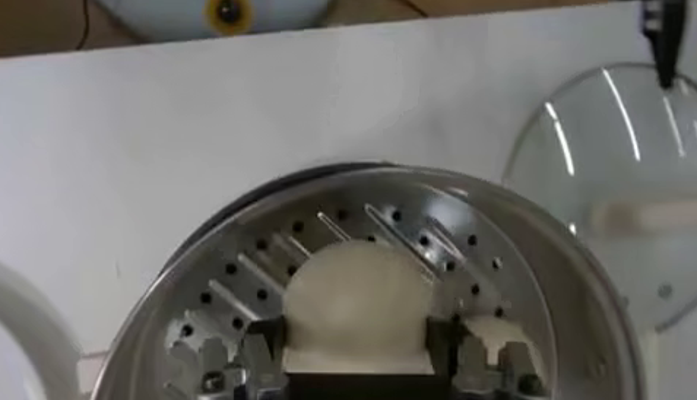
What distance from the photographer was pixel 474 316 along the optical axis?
12.39 inches

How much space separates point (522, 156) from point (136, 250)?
0.371m

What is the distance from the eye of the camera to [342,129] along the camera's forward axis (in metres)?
0.444

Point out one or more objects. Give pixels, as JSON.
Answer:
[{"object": "baozi", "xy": [354, 310]}]

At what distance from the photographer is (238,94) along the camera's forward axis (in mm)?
422

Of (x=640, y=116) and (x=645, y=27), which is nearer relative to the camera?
(x=645, y=27)

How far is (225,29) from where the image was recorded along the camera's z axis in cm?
87.8

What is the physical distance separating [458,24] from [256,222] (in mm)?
303

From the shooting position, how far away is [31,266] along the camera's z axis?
1.282ft

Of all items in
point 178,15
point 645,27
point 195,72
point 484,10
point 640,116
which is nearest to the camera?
point 645,27

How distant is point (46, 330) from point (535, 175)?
47.2 centimetres

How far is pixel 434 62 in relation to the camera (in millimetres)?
460

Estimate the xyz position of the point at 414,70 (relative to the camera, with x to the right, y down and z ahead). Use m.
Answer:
(0.061, -0.121, 0.456)

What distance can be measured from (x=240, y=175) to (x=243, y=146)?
0.026m

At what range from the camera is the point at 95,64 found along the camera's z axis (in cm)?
39.5

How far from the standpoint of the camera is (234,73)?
0.421 m

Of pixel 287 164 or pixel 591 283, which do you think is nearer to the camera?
pixel 591 283

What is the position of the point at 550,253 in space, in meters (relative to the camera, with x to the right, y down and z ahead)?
(0.115, 0.031, 0.277)
